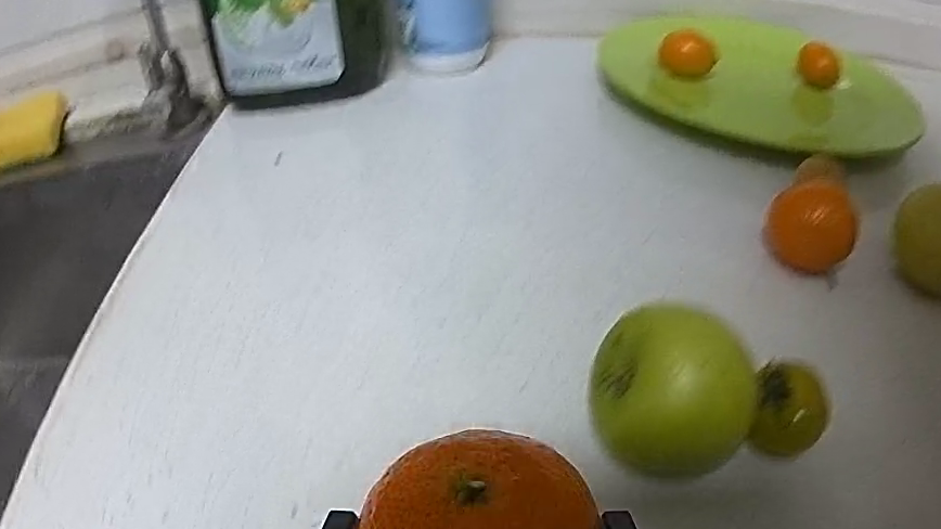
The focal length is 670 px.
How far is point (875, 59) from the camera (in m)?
0.460
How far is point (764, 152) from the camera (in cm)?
33.6
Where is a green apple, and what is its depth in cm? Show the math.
Location: (674, 378)
Opposite edges: (652, 475), (694, 308)
Span in pixels = √((694 − 652)² + (475 − 308)²) = 172 px
Actual span ≈ 4.7 cm
Distance = focal length × actual span ÷ span in pixels = 670 × 4.7 ÷ 172 = 18.3 cm
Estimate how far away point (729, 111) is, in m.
0.360
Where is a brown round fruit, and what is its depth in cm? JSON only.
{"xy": [481, 525], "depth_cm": 9.5}
